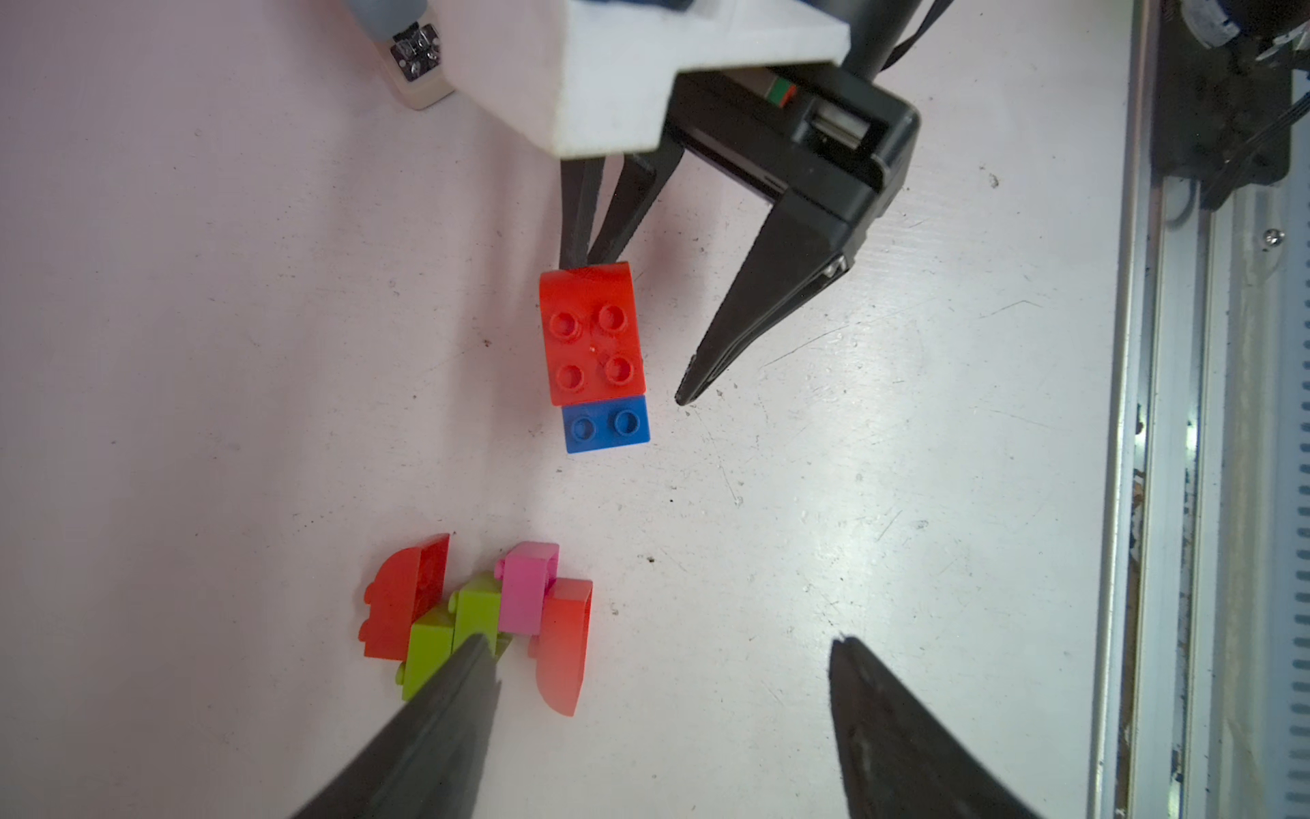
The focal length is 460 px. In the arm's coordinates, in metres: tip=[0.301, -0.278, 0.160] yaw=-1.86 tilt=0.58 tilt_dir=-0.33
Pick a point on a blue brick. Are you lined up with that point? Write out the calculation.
Blue brick: pixel (602, 424)
Spot straight below the gripper: (649, 537)
Error right in the image ≈ -0.018 m
Error up in the image ≈ 0.051 m
Image right, in the arm's axes = (cos(yaw), sin(yaw)) = (cos(-1.86), sin(-1.86)) = (-0.285, -0.958)
Image up, in the arm's axes = (-sin(yaw), cos(yaw)) = (0.958, -0.285)
Move = error right · image right + error up · image up = -0.018 · (-0.285, -0.958) + 0.051 · (0.958, -0.285) = (0.054, 0.003) m
New position = tip + move = (0.301, -0.278) + (0.054, 0.003) = (0.355, -0.275) m
Distance to move = √(0.054² + 0.003²) = 0.054 m
Lined up (within 0.02 m)? 0.054 ≥ 0.02, so no
